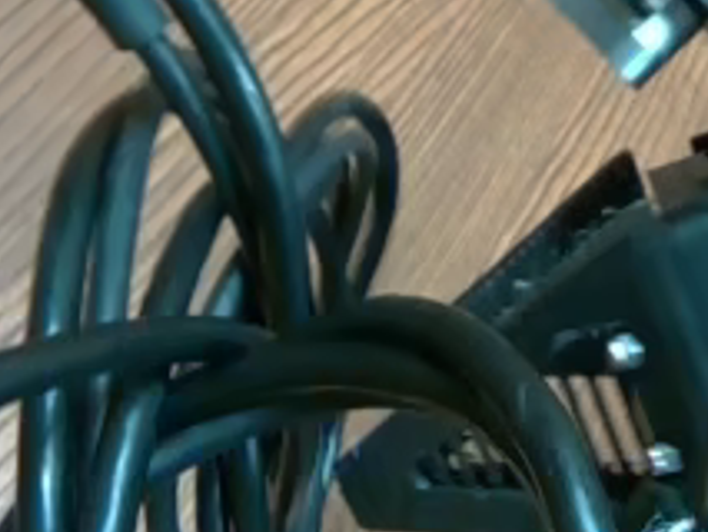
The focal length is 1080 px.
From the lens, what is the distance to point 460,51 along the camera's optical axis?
0.640 m

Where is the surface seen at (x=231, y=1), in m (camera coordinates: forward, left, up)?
(0.591, 0.061, 0.138)

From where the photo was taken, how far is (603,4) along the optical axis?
0.228 m

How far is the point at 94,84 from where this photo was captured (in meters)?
0.538

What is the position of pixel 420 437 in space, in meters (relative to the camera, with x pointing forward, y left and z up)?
(0.212, -0.013, -0.033)

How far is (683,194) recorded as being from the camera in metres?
0.196

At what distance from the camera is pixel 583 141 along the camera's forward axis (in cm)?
64.3

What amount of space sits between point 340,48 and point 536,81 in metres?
0.126

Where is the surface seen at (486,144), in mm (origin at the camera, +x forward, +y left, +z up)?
(611, -75, 69)

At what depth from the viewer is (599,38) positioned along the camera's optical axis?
23.2cm

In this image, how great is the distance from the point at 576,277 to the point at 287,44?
426 mm

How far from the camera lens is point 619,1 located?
8.83 inches

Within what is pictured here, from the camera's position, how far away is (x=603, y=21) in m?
0.230

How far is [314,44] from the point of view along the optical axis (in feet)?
1.967
